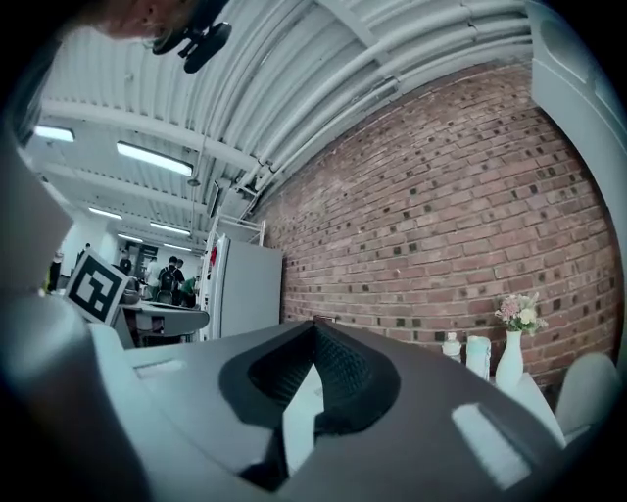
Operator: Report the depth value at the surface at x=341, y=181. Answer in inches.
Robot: Maybe 42 inches.
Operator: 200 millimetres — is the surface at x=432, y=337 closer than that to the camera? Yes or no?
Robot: no
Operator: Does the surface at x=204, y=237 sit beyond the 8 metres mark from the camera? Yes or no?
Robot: no
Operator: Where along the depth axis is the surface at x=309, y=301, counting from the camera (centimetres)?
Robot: 107 centimetres.
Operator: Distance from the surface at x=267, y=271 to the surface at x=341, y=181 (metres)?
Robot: It comes to 0.94 metres.
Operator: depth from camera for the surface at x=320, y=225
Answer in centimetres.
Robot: The camera is 114 centimetres from the surface at x=320, y=225.
